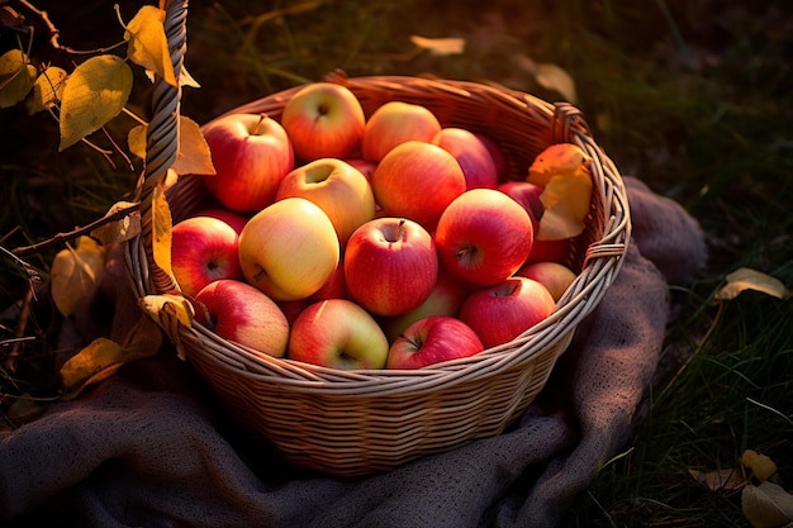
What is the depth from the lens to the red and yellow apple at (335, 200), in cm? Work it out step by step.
Edges: (294, 169), (368, 221)
True size parallel to the image plane ≈ 7.1 cm
Size in pixels = √((368 − 294)² + (221 − 169)²) = 90 px
Focal length ≈ 1450 px
Depth = focal length × true size ÷ size in pixels = 1450 × 7.1 ÷ 90 = 114.4 cm
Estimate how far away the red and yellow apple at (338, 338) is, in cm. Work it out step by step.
Edges: (288, 344), (388, 345)
True size parallel to the image plane ≈ 7.4 cm
Size in pixels = √((388 − 288)² + (345 − 344)²) = 100 px
Depth = focal length × true size ÷ size in pixels = 1450 × 7.4 ÷ 100 = 107.3 cm
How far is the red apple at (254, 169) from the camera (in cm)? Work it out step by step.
Edges: (247, 113), (247, 212)
True size parallel to the image plane ≈ 8.0 cm
Size in pixels = 212 − 113 = 99 px
Depth = focal length × true size ÷ size in pixels = 1450 × 8.0 ÷ 99 = 117.2 cm
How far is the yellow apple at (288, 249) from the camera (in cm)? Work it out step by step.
Edges: (290, 198), (290, 301)
True size parallel to the image plane ≈ 7.7 cm
Size in pixels = 301 − 198 = 103 px
Depth = focal length × true size ÷ size in pixels = 1450 × 7.7 ÷ 103 = 108.4 cm
